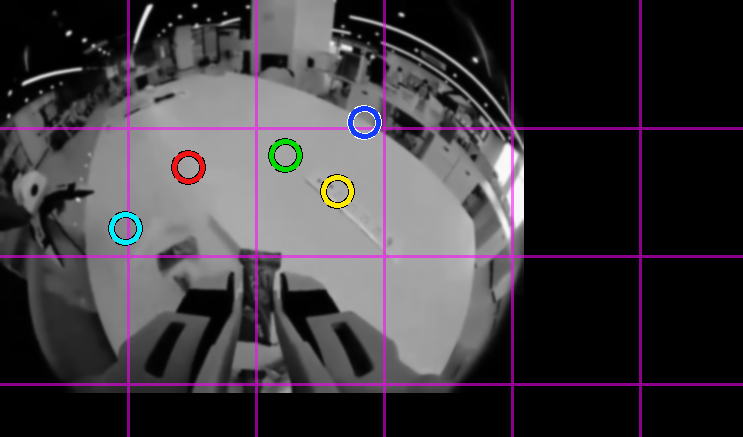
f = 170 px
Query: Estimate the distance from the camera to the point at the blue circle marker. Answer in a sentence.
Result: From the viewpoint of this photo, the point at the blue circle marker is 68.8 centimeters away.
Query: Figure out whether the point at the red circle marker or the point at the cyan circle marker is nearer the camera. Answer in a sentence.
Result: In this photo, of the point at the cyan circle marker and the point at the red circle marker, the one closer to the camera is the point at the cyan circle marker.
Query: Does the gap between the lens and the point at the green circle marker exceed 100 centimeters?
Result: No.
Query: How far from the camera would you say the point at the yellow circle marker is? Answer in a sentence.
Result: The depth of the point at the yellow circle marker is 39.3 centimeters.
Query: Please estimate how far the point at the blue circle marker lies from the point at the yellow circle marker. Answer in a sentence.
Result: In the real scene, the point at the blue circle marker and the point at the yellow circle marker are separated by 56.6 centimeters, point to point.
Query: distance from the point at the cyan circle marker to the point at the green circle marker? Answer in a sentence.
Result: Measured point to point, the point at the cyan circle marker and the point at the green circle marker are 45.5 centimeters apart.
